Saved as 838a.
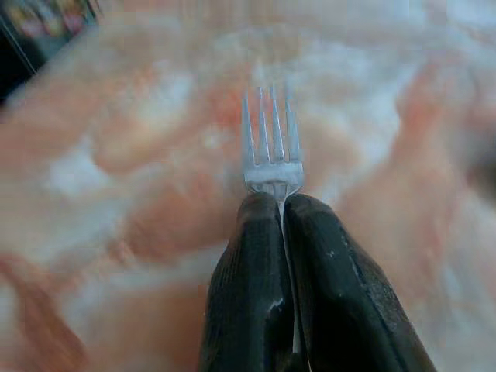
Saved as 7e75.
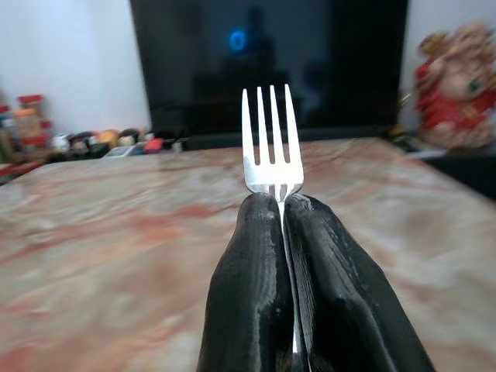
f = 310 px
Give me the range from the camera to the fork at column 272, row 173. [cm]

About 11.9 centimetres.

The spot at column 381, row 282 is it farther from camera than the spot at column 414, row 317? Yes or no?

No.

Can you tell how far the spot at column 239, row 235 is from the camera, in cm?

About 7.5 centimetres.

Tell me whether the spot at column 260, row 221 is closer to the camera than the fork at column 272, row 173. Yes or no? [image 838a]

Yes.

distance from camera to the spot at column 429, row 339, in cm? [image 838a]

About 8.8 centimetres.

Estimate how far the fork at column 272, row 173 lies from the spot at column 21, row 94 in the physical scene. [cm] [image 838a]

About 18.9 centimetres.

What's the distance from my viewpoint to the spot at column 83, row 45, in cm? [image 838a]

About 26.6 centimetres.

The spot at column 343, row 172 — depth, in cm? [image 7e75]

About 55.8 centimetres.

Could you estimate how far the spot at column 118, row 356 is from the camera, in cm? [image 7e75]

About 23.5 centimetres.

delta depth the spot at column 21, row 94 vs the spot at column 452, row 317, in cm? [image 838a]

About 11.8 centimetres.

